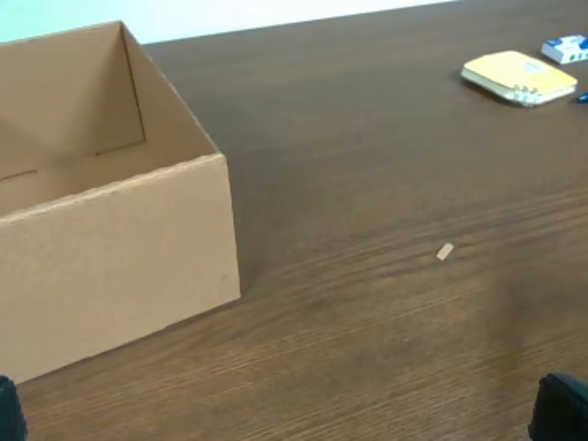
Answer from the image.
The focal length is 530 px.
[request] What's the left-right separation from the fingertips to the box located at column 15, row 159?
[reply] For the box located at column 15, row 159: 200mm left.
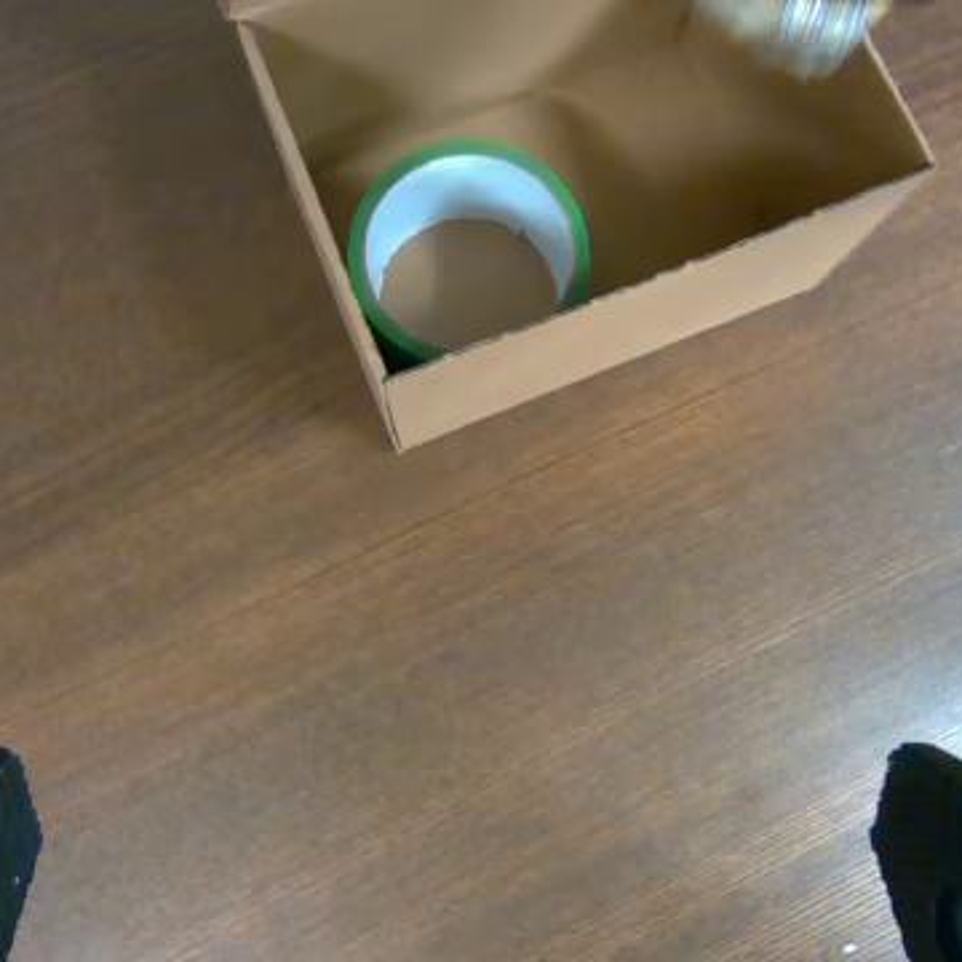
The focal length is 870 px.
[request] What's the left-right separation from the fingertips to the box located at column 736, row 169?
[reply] For the box located at column 736, row 169: 119mm right.
